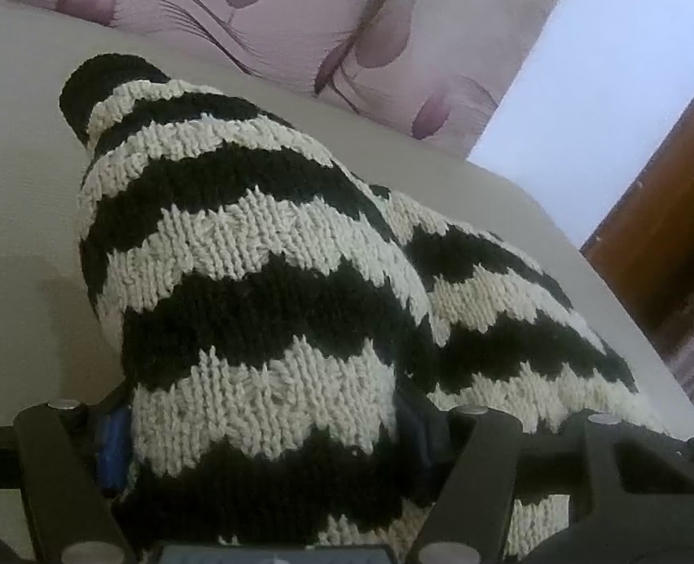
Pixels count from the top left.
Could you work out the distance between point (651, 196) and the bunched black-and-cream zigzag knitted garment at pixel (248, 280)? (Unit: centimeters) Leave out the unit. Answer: 112.5
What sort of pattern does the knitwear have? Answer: It has alternating black and cream bands with jagged, zigzag edges.
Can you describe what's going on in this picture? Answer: A dark gripper is at the bottom of the view, in front of bunched knitted fabric in black and cream. The knitwear rests on a plain beige surface. Behind it are a pinkish patterned fabric, a pale wall area and something brown at the right.
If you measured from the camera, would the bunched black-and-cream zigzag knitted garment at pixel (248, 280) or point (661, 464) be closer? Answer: point (661, 464)
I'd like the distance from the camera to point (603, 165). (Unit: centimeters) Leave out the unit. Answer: 93.3
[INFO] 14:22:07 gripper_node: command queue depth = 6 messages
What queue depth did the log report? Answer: The log reported a command queue depth of 6 messages.
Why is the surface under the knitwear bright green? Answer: It isn't green; the surface under the knitwear is a plain beige.
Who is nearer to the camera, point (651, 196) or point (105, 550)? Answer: point (105, 550)
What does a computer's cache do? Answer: A cache keeps recently or often used data close at hand so the computer can get to it faster.
